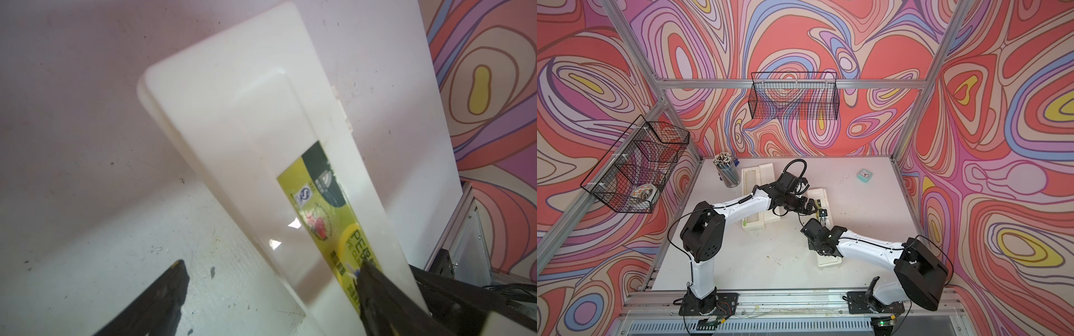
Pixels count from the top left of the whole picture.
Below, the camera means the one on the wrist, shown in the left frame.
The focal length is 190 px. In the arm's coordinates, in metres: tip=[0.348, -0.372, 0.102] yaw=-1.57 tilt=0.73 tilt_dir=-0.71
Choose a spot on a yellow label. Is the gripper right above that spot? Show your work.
Yellow label: at (316, 197)
Spot straight below the gripper: (222, 231)
Error right in the image ≈ 0.021 m
Error up in the image ≈ 0.035 m
Image right, in the arm's axes = (cos(yaw), sin(yaw)) = (cos(-1.57), sin(-1.57)) = (0.001, -1.000)
Image up, in the arm's axes = (-sin(yaw), cos(yaw)) = (1.000, 0.001)
Move = error right × image right + error up × image up = 0.021 × (0.001, -1.000) + 0.035 × (1.000, 0.001) = (0.035, -0.021) m
Goal = tip + move = (0.348, -0.372) + (0.035, -0.021) = (0.383, -0.393) m
Length of the move = √(0.035² + (-0.021)²) = 0.041 m
Lined up (within 0.02 m)? 0.041 ≥ 0.02, so no
